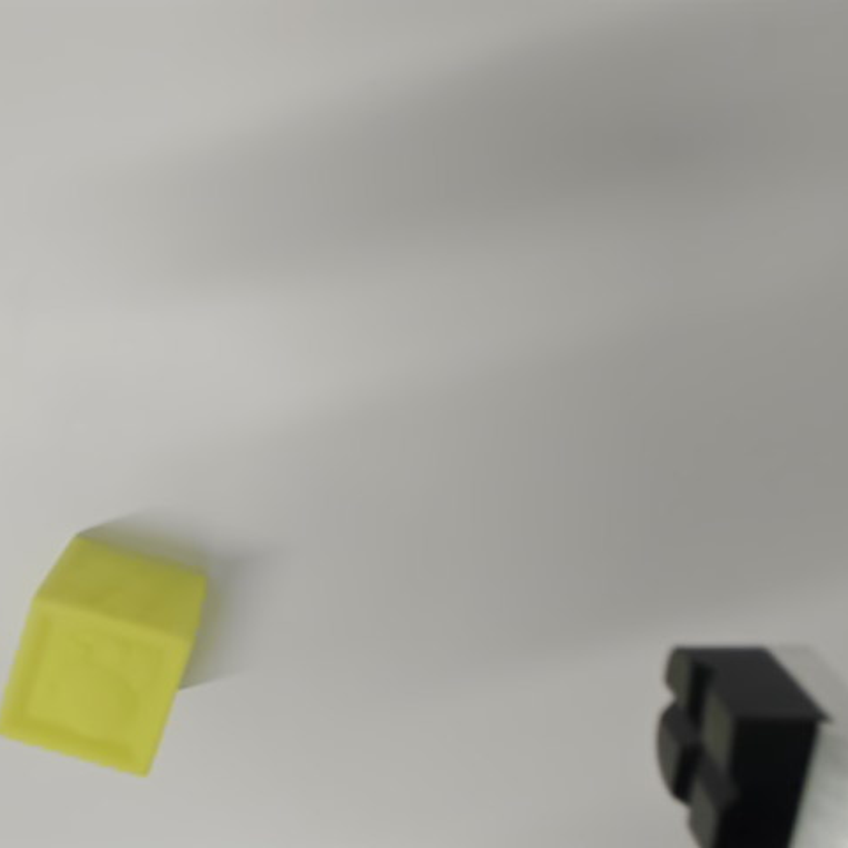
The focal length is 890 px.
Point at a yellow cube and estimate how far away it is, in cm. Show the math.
Position in the image: (115, 610)
Opposite edges: (72, 754), (134, 552)
Size in pixels = √((134 - 72)² + (754 - 552)²) = 211 px
True size ≈ 7.5 cm
Distance = focal length · true size / size in pixels = 890 · 7.5 / 211 = 31.6 cm
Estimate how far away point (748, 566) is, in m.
0.353
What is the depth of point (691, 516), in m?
0.347
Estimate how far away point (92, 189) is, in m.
0.314
